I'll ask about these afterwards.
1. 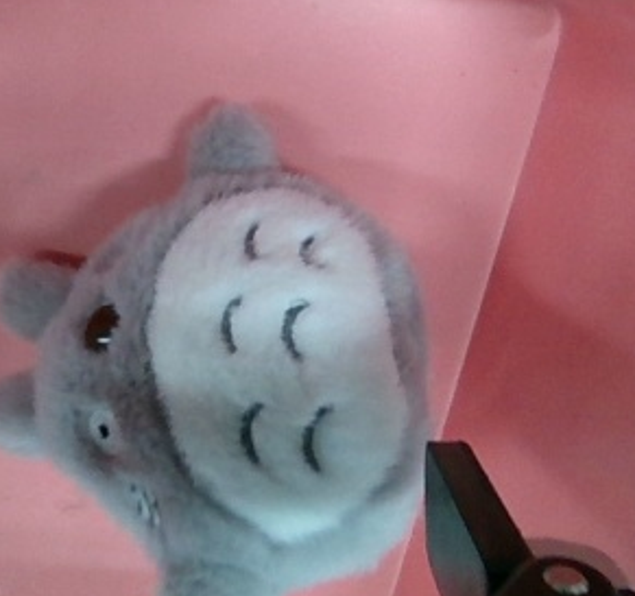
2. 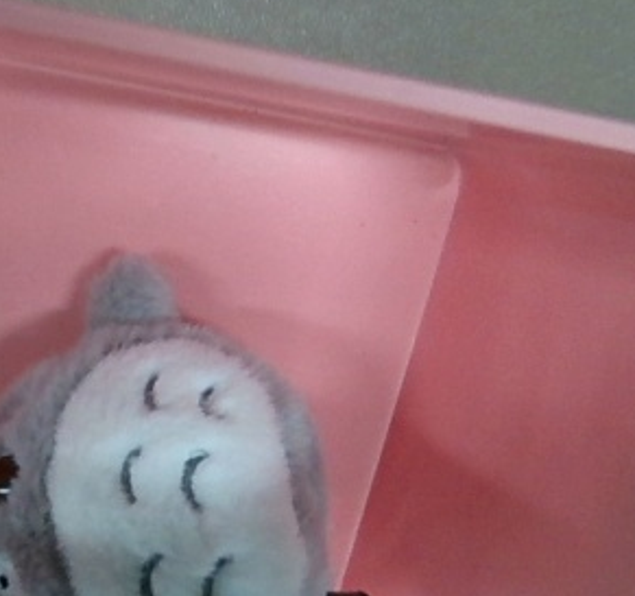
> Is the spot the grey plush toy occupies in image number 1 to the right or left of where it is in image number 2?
right
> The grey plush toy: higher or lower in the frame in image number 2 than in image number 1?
lower
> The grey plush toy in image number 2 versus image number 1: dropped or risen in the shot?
dropped
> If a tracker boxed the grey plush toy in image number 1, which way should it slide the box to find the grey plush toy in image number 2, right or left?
left
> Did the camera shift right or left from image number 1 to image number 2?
right
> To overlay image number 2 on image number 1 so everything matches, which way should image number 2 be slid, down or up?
up
